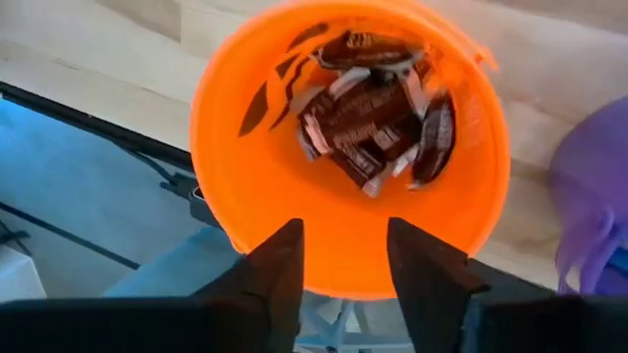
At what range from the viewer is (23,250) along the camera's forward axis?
7.606ft

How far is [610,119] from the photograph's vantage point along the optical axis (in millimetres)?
188

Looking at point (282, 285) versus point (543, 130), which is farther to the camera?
point (543, 130)

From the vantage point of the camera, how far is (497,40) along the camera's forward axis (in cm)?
20.1

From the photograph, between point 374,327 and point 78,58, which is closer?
point 78,58

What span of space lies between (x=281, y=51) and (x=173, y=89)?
6.34 inches

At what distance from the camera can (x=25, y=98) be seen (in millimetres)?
364

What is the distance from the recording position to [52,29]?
307 millimetres

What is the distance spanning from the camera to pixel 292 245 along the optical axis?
83 mm

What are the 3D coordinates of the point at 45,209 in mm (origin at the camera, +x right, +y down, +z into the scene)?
(-1728, 205, 1981)

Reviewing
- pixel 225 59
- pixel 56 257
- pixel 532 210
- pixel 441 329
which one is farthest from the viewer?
pixel 56 257

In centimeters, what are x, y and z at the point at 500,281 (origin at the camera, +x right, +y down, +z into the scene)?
(3.6, 2.1, 6.4)

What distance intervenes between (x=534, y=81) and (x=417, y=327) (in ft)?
0.639

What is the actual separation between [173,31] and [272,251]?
26.1 cm

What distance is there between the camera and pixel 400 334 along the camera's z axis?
59.67 inches

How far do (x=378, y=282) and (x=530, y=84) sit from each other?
0.161 metres

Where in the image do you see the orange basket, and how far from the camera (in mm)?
(349, 156), 226 mm

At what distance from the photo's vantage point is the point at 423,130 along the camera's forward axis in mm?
192
